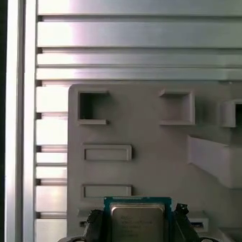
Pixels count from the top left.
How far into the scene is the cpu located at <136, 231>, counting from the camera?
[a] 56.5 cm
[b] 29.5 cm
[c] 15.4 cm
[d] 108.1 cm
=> c
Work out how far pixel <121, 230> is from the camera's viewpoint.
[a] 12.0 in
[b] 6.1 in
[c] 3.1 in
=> b
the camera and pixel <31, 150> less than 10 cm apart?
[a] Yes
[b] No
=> b
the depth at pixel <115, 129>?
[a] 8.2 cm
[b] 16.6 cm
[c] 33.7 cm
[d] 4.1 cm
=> c
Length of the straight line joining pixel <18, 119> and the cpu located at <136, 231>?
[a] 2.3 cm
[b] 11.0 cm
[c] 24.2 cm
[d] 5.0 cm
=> c
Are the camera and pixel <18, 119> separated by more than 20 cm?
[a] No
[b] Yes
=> b
